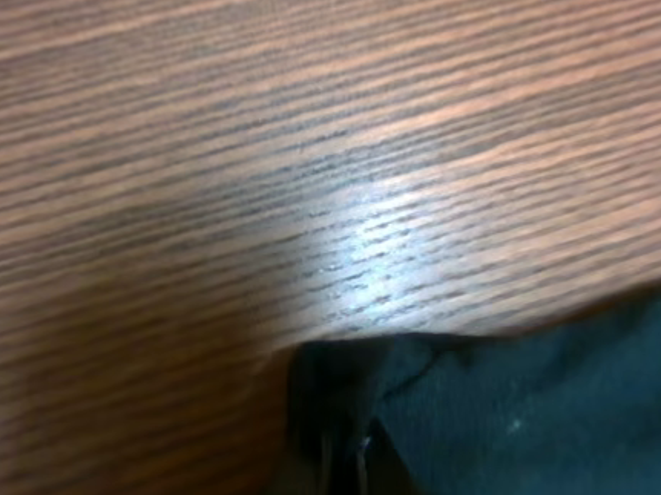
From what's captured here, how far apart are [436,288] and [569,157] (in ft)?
0.17

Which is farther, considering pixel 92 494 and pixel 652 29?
pixel 652 29

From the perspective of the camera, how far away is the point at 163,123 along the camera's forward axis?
0.12 metres

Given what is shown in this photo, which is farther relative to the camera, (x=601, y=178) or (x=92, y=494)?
(x=601, y=178)

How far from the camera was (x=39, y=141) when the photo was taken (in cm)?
12.1

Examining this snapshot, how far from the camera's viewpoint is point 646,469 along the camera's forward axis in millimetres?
125

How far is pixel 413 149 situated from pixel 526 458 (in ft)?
0.28

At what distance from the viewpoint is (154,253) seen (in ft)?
0.40

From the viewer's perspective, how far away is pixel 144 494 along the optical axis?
0.12 meters

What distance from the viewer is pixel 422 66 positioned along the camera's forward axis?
0.435 ft

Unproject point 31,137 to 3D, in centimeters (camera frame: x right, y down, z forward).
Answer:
(-7.1, -2.6, 12.1)

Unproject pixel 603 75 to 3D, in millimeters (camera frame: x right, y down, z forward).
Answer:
(77, -48, 137)

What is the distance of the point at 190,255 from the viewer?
12.2 cm

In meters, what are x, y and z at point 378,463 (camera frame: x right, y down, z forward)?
(0.007, 0.031, 0.070)

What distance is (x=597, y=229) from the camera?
0.435 feet

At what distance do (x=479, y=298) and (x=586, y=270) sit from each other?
0.03 m

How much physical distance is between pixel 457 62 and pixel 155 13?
79 mm

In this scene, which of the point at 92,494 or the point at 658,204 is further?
the point at 658,204

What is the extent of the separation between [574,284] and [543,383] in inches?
1.10

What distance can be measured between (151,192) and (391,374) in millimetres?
73

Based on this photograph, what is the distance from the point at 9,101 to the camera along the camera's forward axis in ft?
0.40
